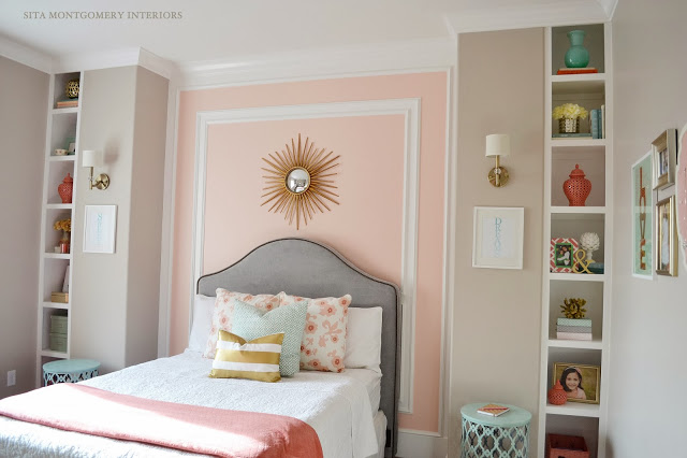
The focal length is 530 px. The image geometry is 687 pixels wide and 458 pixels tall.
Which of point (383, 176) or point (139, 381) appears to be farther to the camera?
point (383, 176)

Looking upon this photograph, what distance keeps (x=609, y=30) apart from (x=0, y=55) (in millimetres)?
3923

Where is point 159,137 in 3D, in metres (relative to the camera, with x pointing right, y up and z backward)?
(-1.41, 0.70, -4.04)

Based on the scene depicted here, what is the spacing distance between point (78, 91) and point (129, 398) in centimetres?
260

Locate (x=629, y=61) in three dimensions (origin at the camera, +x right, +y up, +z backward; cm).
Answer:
(136, 79, -251)

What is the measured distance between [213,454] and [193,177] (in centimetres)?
256

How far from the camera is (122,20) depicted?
3.30m

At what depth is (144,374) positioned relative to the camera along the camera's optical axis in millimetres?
2924

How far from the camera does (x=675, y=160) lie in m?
1.73

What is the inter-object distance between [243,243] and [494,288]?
5.99ft

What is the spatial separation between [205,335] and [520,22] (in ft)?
9.13

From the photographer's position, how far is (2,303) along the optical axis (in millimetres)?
3723

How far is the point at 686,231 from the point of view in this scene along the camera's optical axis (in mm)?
1546

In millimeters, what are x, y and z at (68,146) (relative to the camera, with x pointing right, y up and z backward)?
(-2180, 650, -4188)

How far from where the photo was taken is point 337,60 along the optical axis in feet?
12.1

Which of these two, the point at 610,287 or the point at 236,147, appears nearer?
the point at 610,287

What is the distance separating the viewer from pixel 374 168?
11.8 ft

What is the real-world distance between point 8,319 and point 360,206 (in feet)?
8.64

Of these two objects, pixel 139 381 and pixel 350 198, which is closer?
pixel 139 381

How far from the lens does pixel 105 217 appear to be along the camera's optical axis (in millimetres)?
3842

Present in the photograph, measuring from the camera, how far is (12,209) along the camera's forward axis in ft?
12.5
